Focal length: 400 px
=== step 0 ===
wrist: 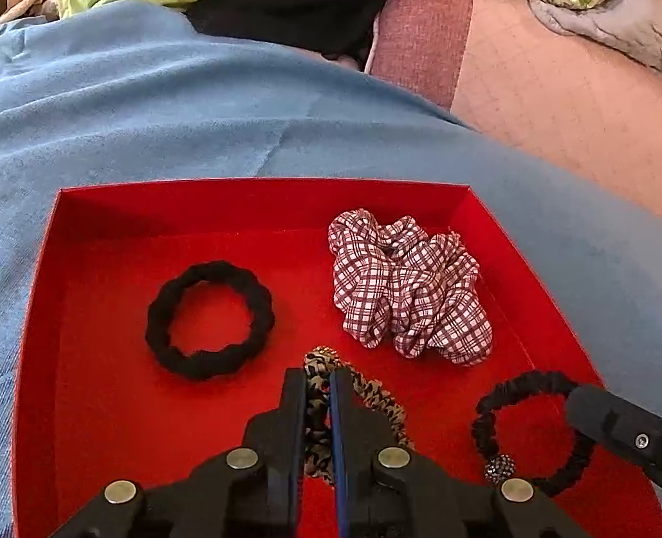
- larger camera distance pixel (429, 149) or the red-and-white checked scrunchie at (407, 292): Pixel (429, 149).
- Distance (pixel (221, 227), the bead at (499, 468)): 18 centimeters.
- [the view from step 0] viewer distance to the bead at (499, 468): 14 centimeters.
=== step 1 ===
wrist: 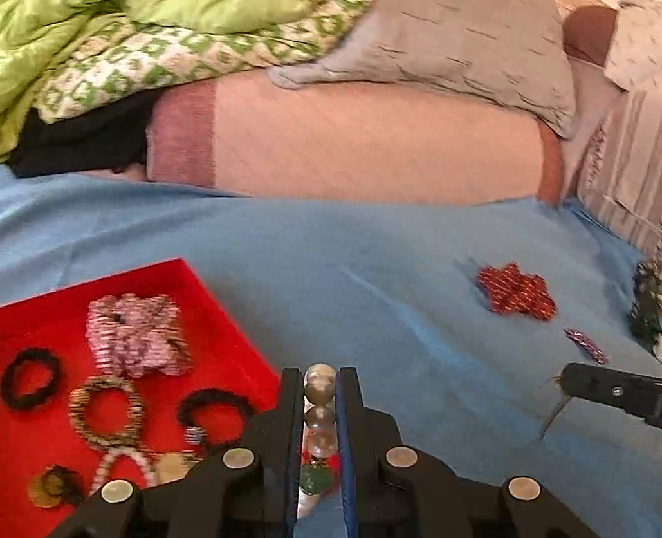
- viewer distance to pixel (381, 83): 59 centimeters.
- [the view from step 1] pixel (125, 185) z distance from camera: 48 centimeters.
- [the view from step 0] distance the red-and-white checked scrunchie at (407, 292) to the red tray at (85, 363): 14 centimeters.
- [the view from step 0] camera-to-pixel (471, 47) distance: 39 centimeters.
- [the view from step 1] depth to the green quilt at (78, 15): 43 centimeters.
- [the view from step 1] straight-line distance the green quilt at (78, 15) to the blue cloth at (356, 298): 60 centimeters.
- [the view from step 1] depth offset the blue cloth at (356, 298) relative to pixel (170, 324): 11 centimeters.
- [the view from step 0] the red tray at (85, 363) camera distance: 14 centimeters.
